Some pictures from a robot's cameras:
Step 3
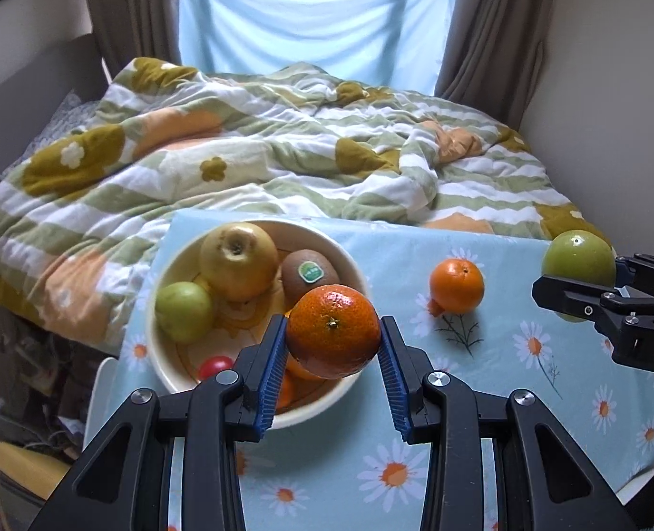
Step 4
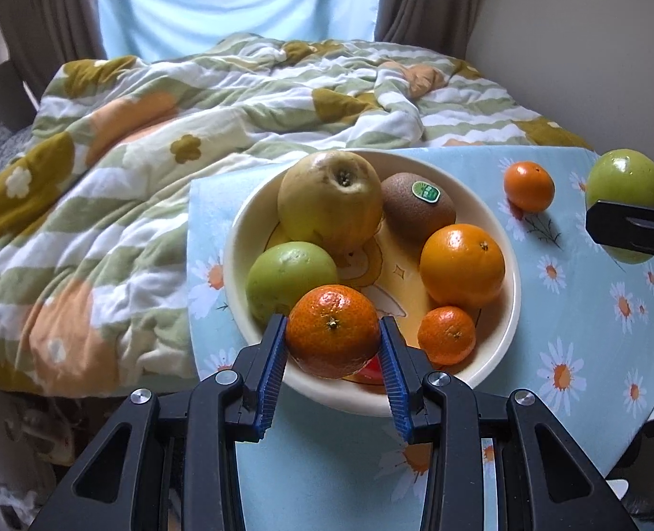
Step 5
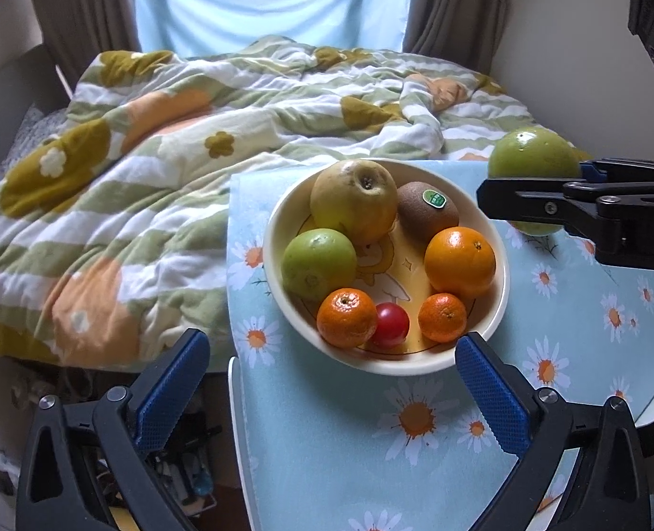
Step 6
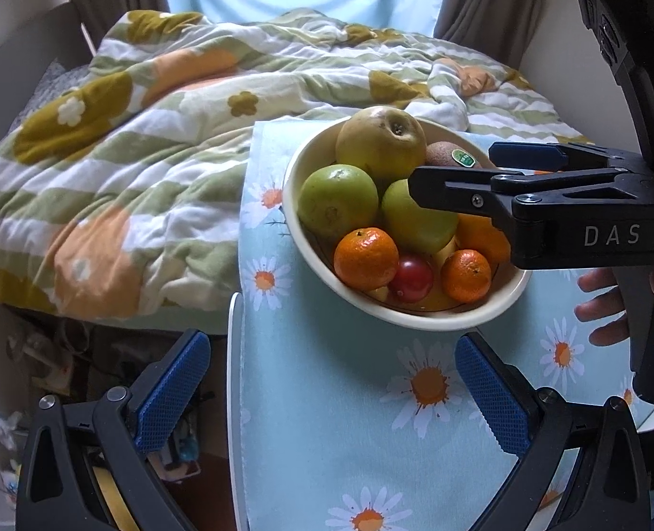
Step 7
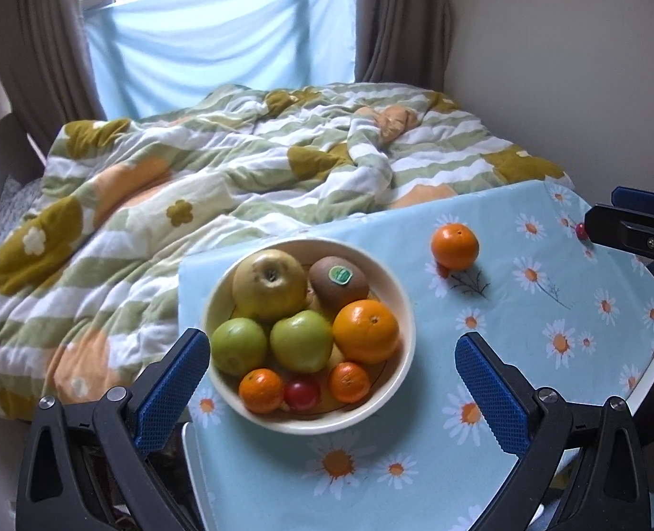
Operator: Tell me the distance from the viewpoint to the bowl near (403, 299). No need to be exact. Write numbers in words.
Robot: two hundred seventy-one millimetres
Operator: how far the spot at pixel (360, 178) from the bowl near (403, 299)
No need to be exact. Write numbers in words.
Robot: three hundred ninety-eight millimetres
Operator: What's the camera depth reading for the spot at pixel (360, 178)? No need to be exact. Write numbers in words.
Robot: six hundred four millimetres
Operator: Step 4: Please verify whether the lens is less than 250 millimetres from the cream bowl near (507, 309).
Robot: yes
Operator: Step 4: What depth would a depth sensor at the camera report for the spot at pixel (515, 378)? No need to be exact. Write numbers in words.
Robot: one hundred seventy millimetres
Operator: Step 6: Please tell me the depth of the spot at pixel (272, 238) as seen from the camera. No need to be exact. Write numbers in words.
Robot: two hundred fourteen millimetres
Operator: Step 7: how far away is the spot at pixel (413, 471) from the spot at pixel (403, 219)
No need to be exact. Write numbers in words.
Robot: three hundred seven millimetres
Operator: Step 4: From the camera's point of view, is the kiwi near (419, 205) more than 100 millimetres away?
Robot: yes
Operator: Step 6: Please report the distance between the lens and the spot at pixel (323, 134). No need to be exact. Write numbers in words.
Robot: two hundred twenty-one millimetres
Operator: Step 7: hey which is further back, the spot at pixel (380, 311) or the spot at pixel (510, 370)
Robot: the spot at pixel (380, 311)
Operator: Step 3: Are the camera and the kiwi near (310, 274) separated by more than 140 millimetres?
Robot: yes
